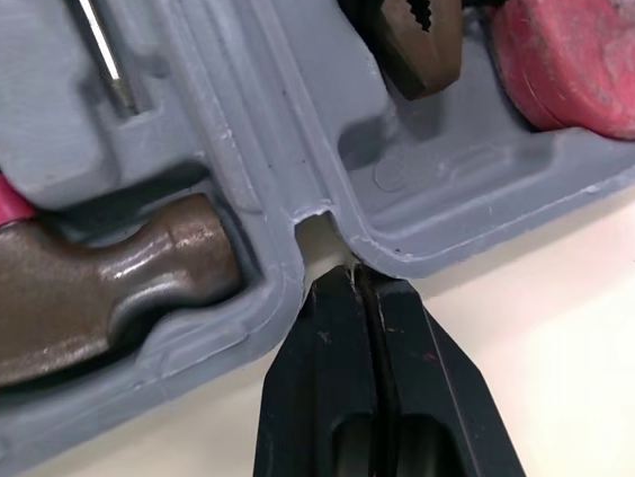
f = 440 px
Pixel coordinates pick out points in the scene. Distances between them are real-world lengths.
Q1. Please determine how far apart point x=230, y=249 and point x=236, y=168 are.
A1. 1.5cm

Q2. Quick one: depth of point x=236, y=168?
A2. 8.0cm

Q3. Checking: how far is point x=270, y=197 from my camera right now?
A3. 8.1cm

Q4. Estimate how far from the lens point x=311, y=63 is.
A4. 8.9cm

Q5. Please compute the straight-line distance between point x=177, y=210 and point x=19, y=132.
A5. 3.0cm

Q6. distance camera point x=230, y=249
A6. 8.4cm

